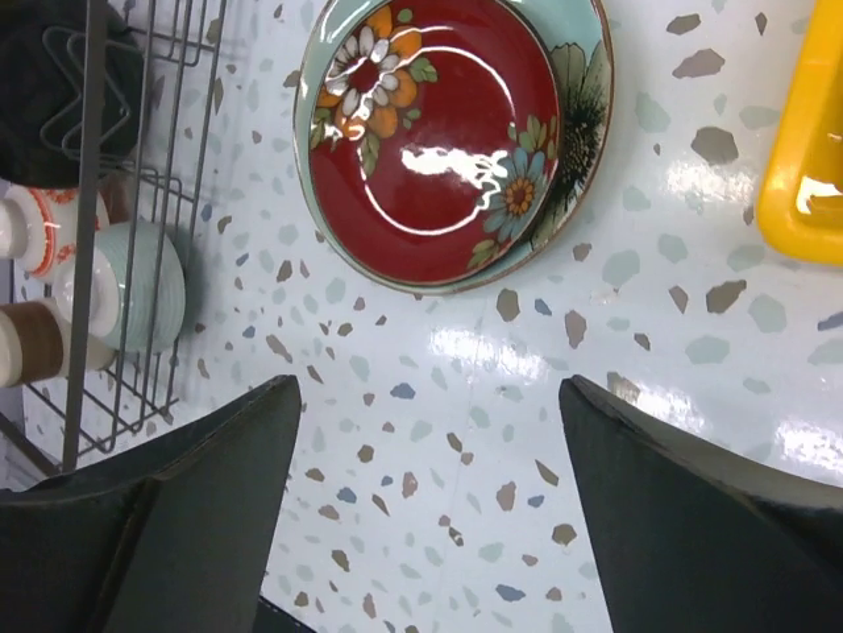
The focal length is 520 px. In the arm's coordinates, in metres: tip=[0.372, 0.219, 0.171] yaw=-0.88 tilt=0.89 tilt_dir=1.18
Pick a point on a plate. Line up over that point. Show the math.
Plate: at (437, 118)
Going straight down, the gripper lands at: (574, 327)
Offset right in the image ≈ -0.073 m
Offset up in the image ≈ 0.116 m
Image right, in the arm's axes = (cos(yaw), sin(yaw)) = (cos(-0.88), sin(-0.88)) = (0.637, -0.771)
Image up, in the arm's axes = (-sin(yaw), cos(yaw)) = (0.771, 0.637)
Move = offset right × image right + offset up × image up = -0.073 × (0.637, -0.771) + 0.116 × (0.771, 0.637) = (0.043, 0.130) m
Goal = tip + move = (0.372, 0.219) + (0.043, 0.130) = (0.415, 0.349) m
Length of the move = √(0.043² + 0.130²) = 0.137 m
Lined up before moving (within 0.02 m)? 0.137 ≥ 0.02, so no
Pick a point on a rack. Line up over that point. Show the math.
Rack: at (179, 56)
Going straight down, the gripper lands at: (574, 327)
Offset right in the image ≈ -0.305 m
Offset up in the image ≈ 0.196 m
Image right, in the arm's axes = (cos(yaw), sin(yaw)) = (cos(-0.88), sin(-0.88)) = (0.637, -0.771)
Image up, in the arm's axes = (-sin(yaw), cos(yaw)) = (0.771, 0.637)
Move = offset right × image right + offset up × image up = -0.305 × (0.637, -0.771) + 0.196 × (0.771, 0.637) = (-0.043, 0.360) m
Goal = tip + move = (0.372, 0.219) + (-0.043, 0.360) = (0.329, 0.579) m
Length of the move = √((-0.043)² + 0.360²) = 0.363 m
Lined up before moving (within 0.02 m)? 0.363 ≥ 0.02, so no
